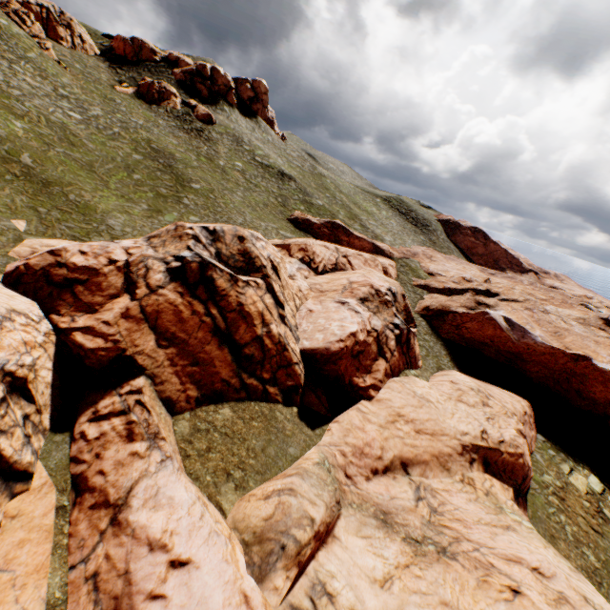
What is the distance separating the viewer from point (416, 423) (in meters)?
21.5

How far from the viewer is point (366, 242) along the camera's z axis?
149 ft

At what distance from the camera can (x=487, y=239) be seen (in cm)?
7462

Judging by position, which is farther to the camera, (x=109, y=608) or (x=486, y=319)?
(x=486, y=319)

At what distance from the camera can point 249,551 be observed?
12227mm

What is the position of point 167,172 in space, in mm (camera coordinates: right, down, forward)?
(-16115, -15558, 35688)

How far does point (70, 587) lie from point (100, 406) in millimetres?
6466

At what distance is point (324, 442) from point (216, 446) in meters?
6.76

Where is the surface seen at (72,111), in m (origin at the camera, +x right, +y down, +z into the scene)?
(-26.47, -22.01, 34.78)

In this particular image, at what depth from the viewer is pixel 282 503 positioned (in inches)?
546

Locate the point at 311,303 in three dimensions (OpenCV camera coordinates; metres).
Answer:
(0.55, -0.13, 27.17)

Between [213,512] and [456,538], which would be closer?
[213,512]

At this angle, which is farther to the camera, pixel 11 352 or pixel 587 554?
pixel 587 554

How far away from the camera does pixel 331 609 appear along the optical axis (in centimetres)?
1174

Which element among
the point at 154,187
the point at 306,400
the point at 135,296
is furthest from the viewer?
the point at 154,187

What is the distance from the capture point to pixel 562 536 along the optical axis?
22125 mm

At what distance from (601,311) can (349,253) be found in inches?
2092

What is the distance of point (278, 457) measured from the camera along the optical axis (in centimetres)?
1708

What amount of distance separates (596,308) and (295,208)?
60.4 metres

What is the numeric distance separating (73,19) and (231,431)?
67.4 metres

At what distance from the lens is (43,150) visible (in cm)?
2664

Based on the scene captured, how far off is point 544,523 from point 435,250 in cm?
5206

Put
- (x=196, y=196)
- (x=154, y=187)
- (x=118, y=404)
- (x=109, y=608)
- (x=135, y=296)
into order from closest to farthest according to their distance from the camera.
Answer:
(x=109, y=608), (x=118, y=404), (x=135, y=296), (x=154, y=187), (x=196, y=196)
